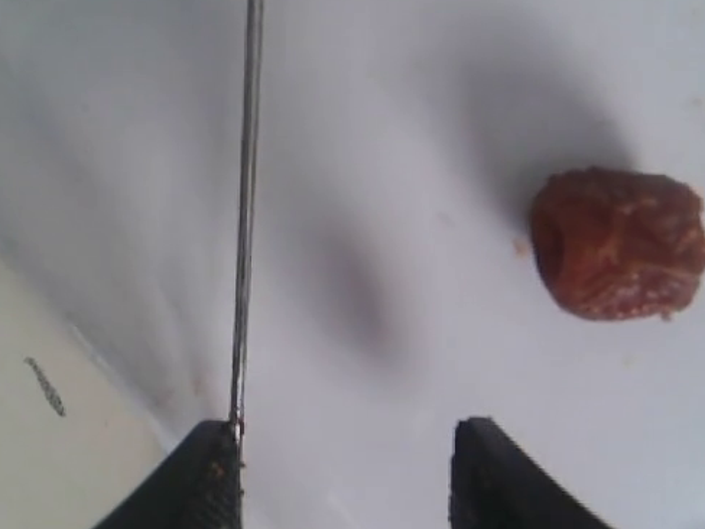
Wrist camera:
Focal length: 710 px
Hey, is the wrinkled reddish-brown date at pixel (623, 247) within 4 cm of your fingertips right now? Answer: no
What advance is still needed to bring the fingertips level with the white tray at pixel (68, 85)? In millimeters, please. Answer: approx. 33 mm
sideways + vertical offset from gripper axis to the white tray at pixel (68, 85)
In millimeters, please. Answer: left by 50 mm and up by 60 mm
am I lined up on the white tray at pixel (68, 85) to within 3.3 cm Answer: no
